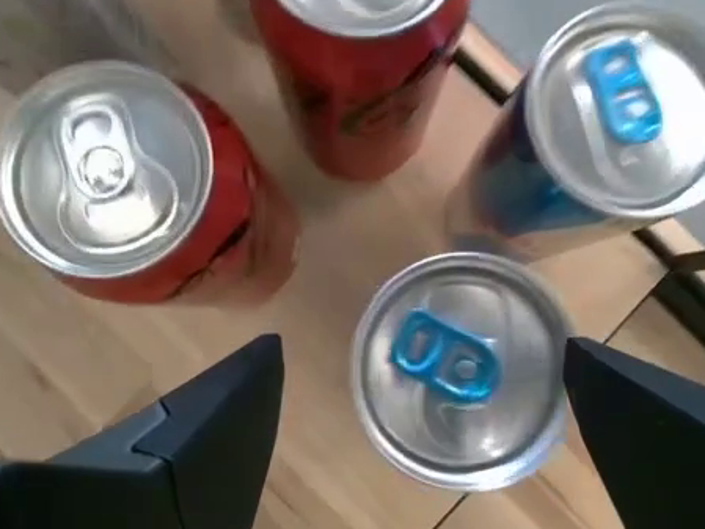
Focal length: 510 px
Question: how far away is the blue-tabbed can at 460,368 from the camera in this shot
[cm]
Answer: 11.5

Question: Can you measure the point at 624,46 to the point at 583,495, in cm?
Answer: 25.5

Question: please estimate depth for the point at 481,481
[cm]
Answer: 11.2

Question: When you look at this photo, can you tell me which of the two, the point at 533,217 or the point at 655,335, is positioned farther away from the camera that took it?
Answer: point at 655,335

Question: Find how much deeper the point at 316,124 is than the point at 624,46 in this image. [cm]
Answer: 7.3

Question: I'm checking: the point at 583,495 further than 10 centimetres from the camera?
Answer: yes

